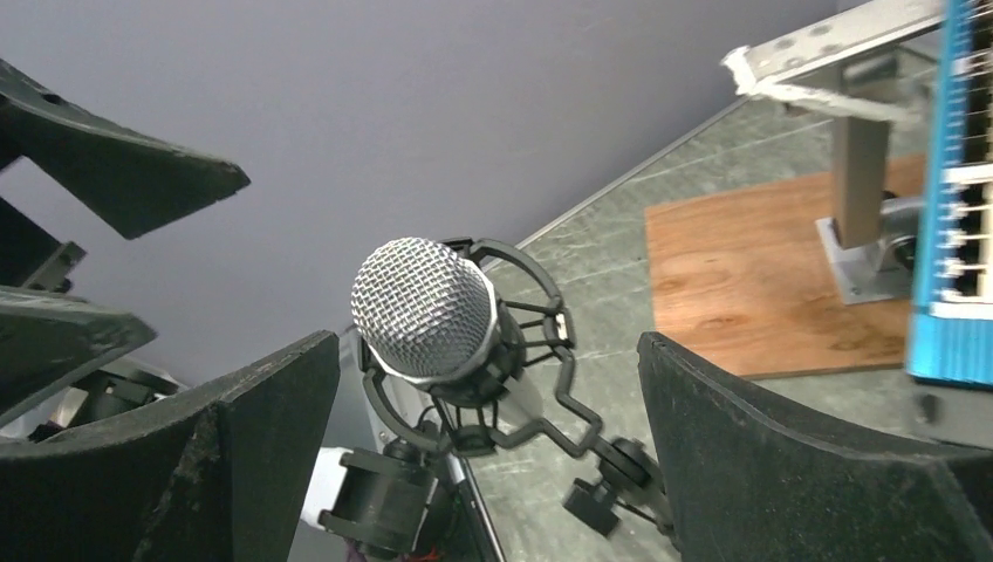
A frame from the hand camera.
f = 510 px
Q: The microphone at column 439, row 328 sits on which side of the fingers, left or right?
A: left
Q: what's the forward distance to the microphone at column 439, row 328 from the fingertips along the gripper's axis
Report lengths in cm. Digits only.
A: 1.2
